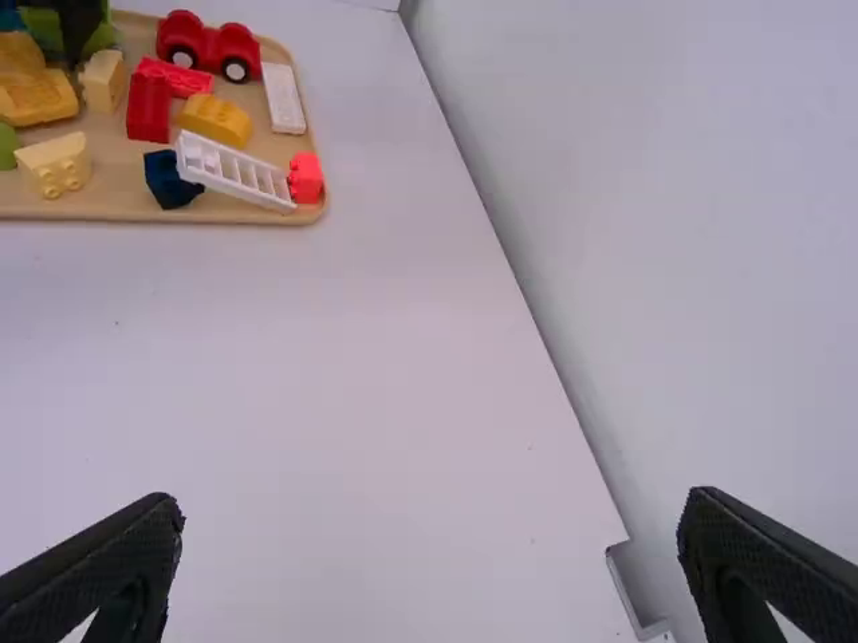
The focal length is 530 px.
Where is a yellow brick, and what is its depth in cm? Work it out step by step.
Location: (102, 77)
Endpoints: (102, 50), (102, 111)
Size in the image = 111 − 50 = 61 px
True size ≈ 5.2 cm
Depth = focal length × true size / size in the image = 530 × 5.2 / 61 = 45.2 cm
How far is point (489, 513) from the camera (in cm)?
38.5
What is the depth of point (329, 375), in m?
0.398
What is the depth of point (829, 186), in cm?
30.2
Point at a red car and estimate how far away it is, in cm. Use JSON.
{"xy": [192, 46], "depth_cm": 49.7}
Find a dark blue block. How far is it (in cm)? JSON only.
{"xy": [174, 193], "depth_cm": 40.7}
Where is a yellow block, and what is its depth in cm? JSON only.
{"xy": [212, 117], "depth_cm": 46.7}
